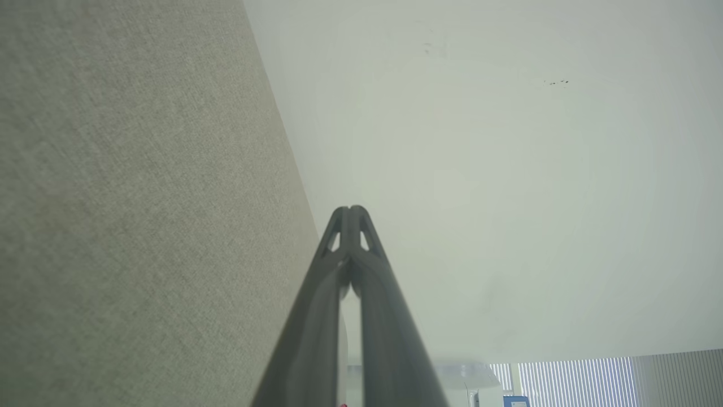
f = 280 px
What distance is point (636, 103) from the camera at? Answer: It's roughly 531 mm from the lens.
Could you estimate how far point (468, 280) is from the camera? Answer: About 851 mm.
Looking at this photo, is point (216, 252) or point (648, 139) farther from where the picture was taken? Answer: Point (648, 139).
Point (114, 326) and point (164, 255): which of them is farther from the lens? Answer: Point (164, 255) is farther.
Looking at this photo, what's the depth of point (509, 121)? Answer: 579 mm.
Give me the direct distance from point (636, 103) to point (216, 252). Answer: Looks like 773 mm.
